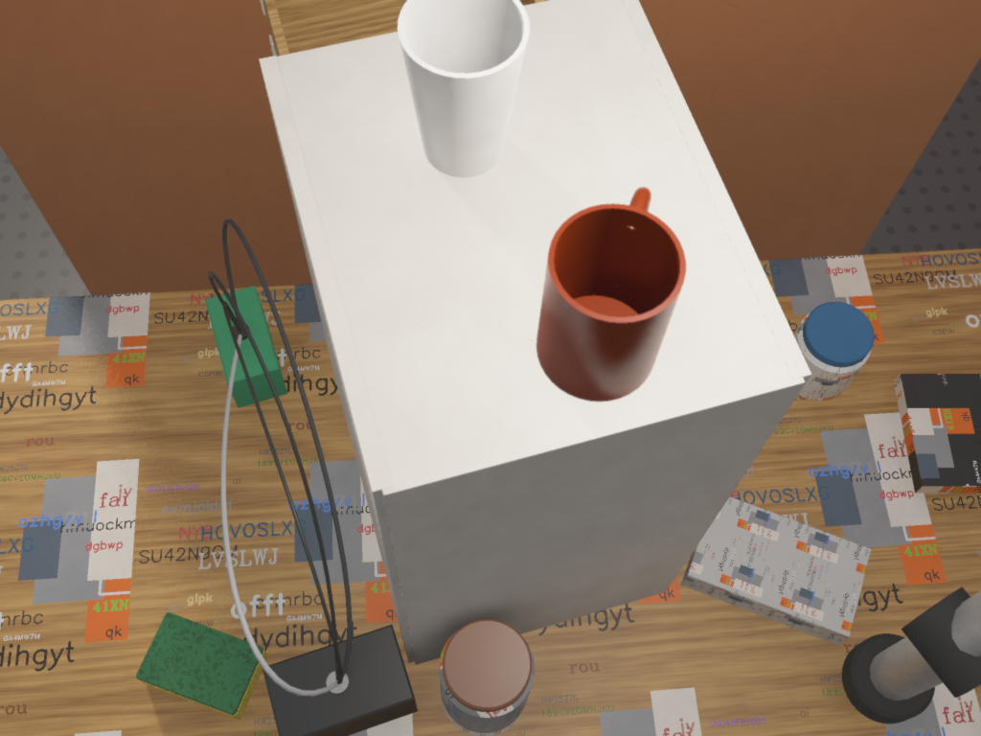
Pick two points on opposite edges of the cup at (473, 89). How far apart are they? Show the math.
Real span: about 6.1 cm
Edges: (410, 89), (515, 89)
Apparent span = 515 - 410 = 105 px
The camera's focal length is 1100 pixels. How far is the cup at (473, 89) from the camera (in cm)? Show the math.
Distance from the camera = focal length * real span / apparent span = 1100 * 6.1 / 105 = 63.9 cm
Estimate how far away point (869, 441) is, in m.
1.166
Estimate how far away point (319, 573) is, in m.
1.089
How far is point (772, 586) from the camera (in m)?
1.057
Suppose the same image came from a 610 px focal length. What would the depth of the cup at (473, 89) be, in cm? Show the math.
Distance from the camera = focal length * real span / apparent span = 610 * 6.1 / 105 = 35.4 cm
